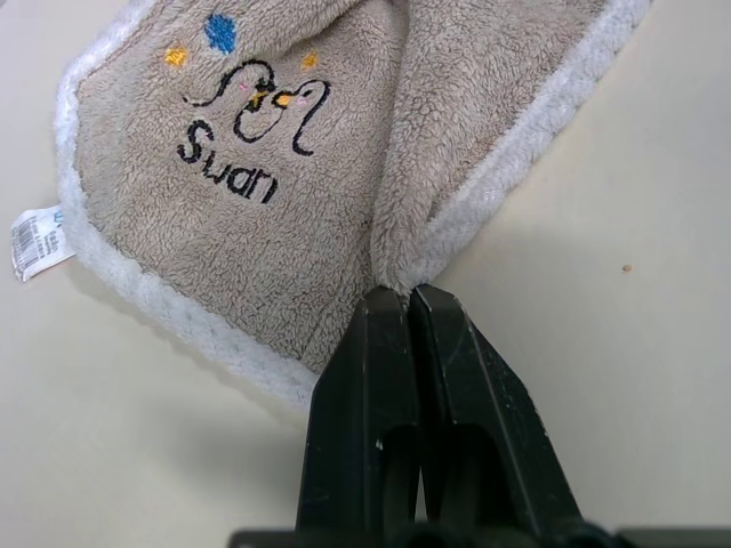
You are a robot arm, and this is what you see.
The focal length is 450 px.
Operator: Between pixel <537, 291> and pixel <468, 407>, what's the distance (millimetres)? Leave out the unit.
Robot: 43
Operator: Between pixel <681, 414> and pixel <585, 412>, what's the distance (millimetres)? Leave out the unit.
Robot: 16
Operator: Between pixel <671, 467> and pixel <580, 435>, what's the distance (millimetres)? Leave out the unit.
Robot: 15
Operator: what is the distance from camera to pixel <585, 412> minus the distance to pixel <468, 407>
(in millimetres) Leave out the unit.
Robot: 24
Operator: Estimate the distance between the camera and pixel <537, 291>. (in millimetres) Leave out the unit.
Robot: 96
Operator: Pixel <681, 414> is less than 200 mm from camera, true? Reply YES or NO.
Robot: YES
Operator: Tell me the distance from the viewpoint to pixel <671, 467>. (in millimetres) Leave out the unit.
Robot: 79
